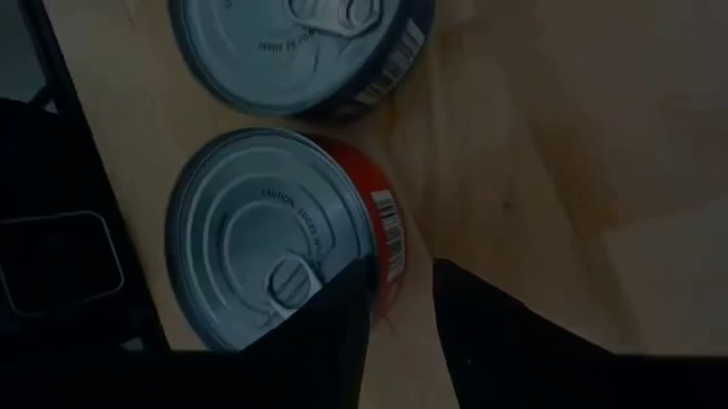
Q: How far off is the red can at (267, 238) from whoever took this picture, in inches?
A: 4.8 in
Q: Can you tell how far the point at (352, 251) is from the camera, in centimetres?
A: 10.9 cm
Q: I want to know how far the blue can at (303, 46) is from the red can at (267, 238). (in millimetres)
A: 60 mm
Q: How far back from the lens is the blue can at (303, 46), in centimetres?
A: 10.5 cm
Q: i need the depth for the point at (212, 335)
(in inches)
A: 5.1 in
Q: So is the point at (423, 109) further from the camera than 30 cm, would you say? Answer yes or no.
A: no
